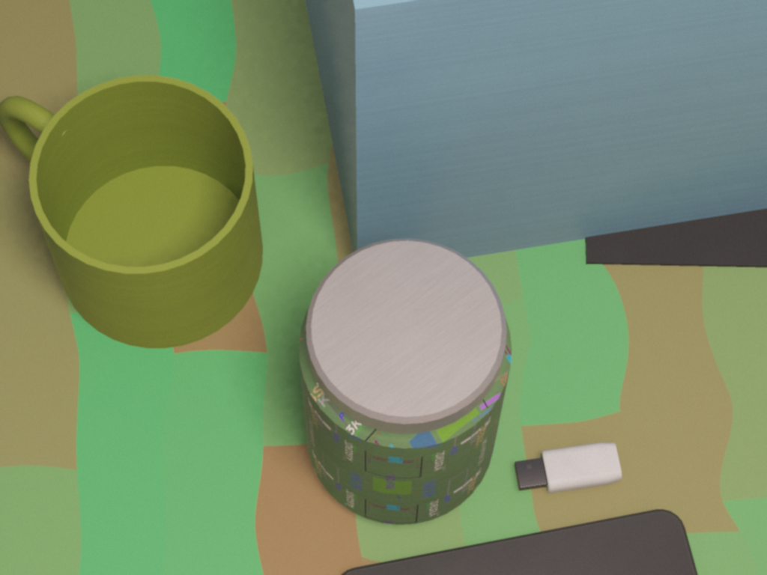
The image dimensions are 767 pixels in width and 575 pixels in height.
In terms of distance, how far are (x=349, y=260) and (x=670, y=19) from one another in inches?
5.78

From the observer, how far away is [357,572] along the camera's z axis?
0.75m

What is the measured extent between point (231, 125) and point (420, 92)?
0.371 ft

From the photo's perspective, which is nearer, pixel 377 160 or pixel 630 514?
pixel 377 160

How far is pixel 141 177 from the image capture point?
82.9 cm

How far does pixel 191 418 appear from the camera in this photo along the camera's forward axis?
786mm

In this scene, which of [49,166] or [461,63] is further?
[49,166]

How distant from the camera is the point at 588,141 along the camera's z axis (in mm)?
734

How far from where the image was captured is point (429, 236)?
790mm

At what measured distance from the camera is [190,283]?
746 millimetres

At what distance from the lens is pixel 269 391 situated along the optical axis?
0.79 m

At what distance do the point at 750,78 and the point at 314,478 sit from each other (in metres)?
0.25

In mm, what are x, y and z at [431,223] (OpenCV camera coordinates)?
(21, -27, 779)

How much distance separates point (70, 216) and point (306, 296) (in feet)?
0.37

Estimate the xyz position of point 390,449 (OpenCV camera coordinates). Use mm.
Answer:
(3, 60, 673)

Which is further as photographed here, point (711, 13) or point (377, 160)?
point (377, 160)

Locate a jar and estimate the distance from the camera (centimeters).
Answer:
(403, 379), 66.0 centimeters

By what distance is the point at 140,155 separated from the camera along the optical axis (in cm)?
81.9
